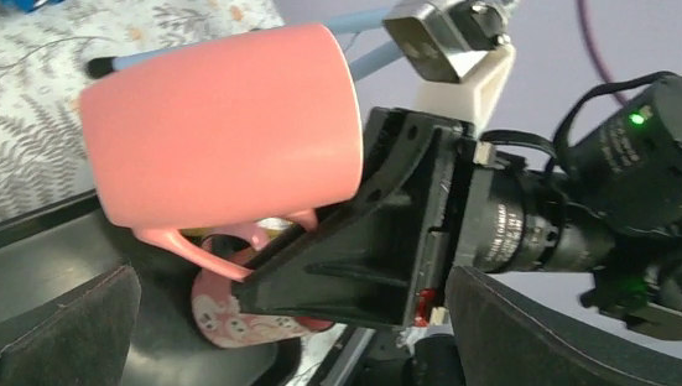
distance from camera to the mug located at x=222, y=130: 194 millimetres.
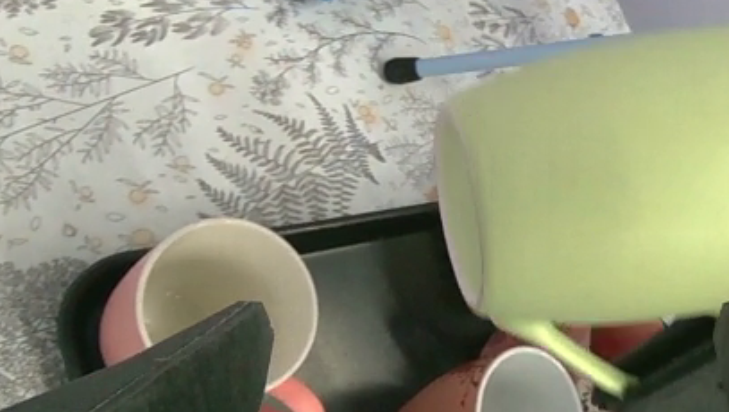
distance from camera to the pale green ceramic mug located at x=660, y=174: 170 millimetres.
